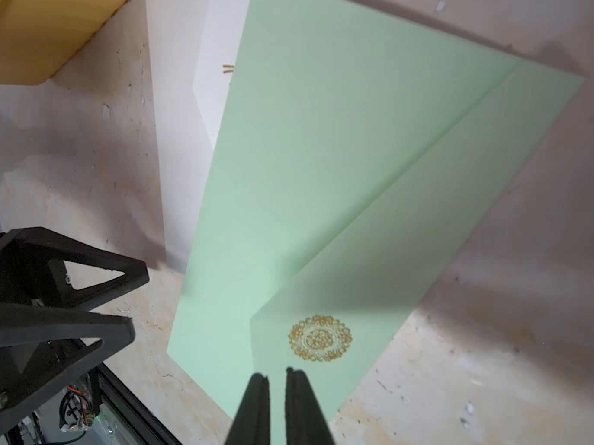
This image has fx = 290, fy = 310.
Between the box at (19,31) and the surface at (456,35), which is nearer the lens?
Answer:
The surface at (456,35).
Of the two, the green envelope at (320,175) and the surface at (458,160), which is closest to the camera?
Answer:
The surface at (458,160).
Distance between the box at (19,31) and the green envelope at (320,175) please
Answer:
~19.8cm.
which of the surface at (458,326) and the surface at (91,296) does the camera see from farther away
Answer:
The surface at (91,296).
I want to know how far the surface at (236,341) is from the camera.
Answer:
~16.8cm.
I'm trying to figure out how much farther back the surface at (97,385) is than the surface at (103,147). Any idea?
Answer:
~11.6cm.
